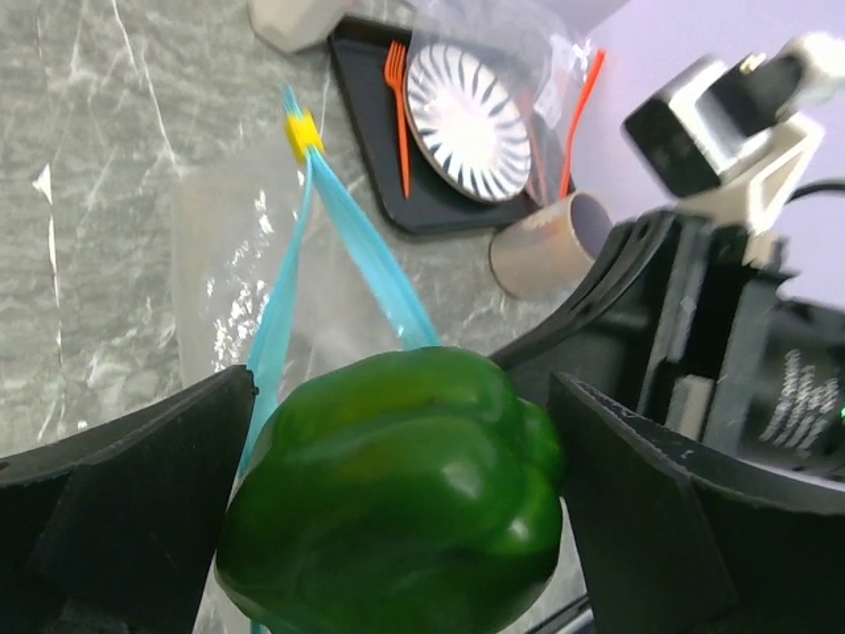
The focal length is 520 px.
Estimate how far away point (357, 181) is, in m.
0.51
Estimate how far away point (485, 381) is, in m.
0.11
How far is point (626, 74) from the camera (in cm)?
69.7
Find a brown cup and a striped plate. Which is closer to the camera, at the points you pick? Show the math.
Brown cup: at (548, 243), depth: about 53.1 cm
Striped plate: at (465, 119), depth: about 62.3 cm
Compare the depths: 53.1 < 62.3
Closer: brown cup
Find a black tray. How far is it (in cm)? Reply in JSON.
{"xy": [383, 140], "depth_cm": 53.7}
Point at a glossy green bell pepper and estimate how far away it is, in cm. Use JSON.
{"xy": [395, 495], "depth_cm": 9.1}
